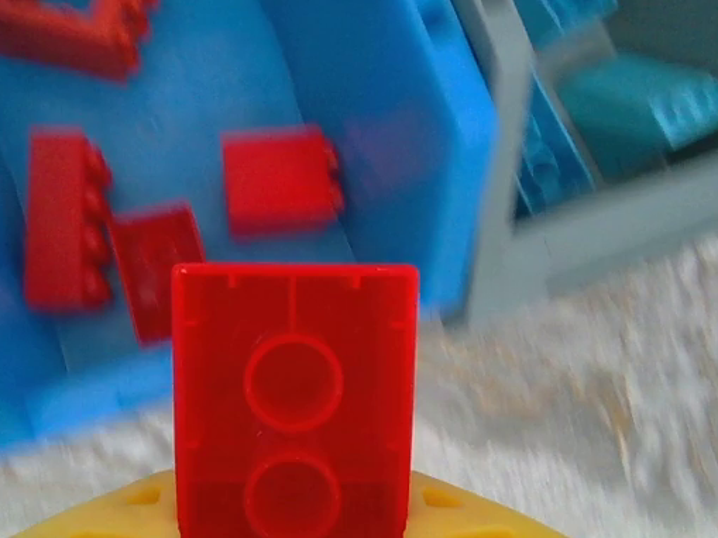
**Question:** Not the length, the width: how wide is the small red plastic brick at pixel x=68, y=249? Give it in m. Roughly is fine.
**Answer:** around 0.03 metres

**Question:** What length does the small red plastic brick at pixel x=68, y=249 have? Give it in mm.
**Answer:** around 65 millimetres

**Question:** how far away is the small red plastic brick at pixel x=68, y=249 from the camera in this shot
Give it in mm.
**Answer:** around 193 millimetres

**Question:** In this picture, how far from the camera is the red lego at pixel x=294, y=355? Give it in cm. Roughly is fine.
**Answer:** around 6 centimetres

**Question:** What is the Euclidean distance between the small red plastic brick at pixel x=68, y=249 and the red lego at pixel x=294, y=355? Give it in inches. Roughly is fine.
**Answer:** around 6 inches

